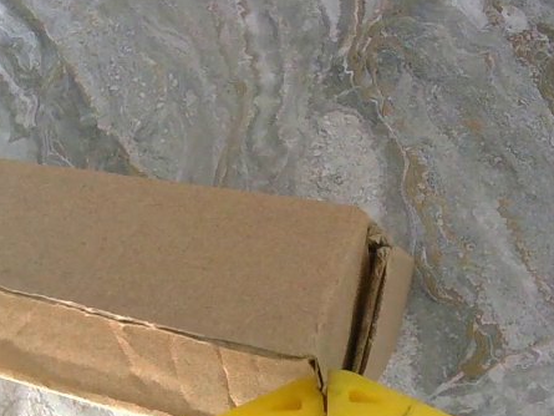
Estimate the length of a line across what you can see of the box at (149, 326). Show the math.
Actual size: about 5.3 cm
Opposite edges: (138, 411), (169, 181)
Size in pixels = sqrt((169 - 138)^2 + (411 - 181)^2) = 232 px
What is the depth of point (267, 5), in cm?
30.7
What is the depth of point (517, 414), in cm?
24.2
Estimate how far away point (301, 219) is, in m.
0.107
